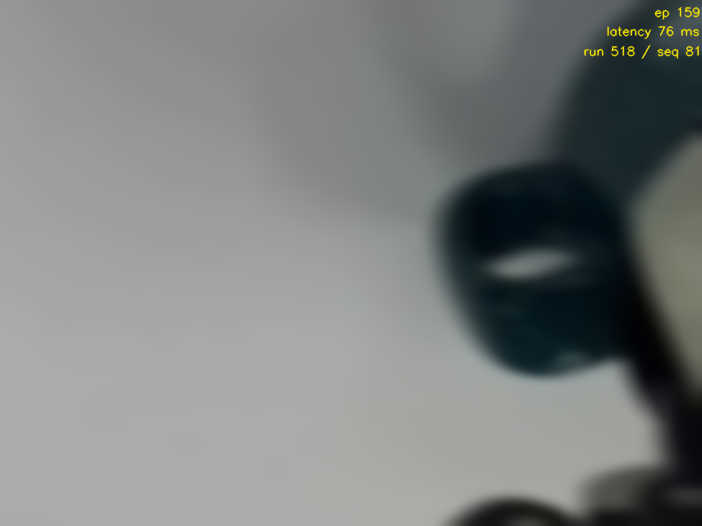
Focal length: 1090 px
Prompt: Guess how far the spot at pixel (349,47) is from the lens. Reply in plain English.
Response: In this image, the depth of the spot at pixel (349,47) is roughly 0.283 m.

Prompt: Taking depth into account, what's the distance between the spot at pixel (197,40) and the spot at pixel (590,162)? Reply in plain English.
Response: As the crow flies, the spot at pixel (197,40) to the spot at pixel (590,162) is 0.101 m.

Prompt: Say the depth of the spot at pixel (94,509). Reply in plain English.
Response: Relative to the camera, the spot at pixel (94,509) sits at a depth of 0.343 m.

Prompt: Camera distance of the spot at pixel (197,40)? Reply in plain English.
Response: The distance from the camera to the spot at pixel (197,40) is 0.282 m.

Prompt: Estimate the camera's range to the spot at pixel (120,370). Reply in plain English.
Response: Looking through the camera, the spot at pixel (120,370) is about 0.322 m away.

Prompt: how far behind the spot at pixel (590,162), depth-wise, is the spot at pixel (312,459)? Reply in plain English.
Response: Subtracting the depth of the spot at pixel (590,162) from that of the spot at pixel (312,459) gives 0.085 m.

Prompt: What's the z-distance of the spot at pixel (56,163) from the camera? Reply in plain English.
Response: From the lens, the spot at pixel (56,163) is about 0.295 m away.

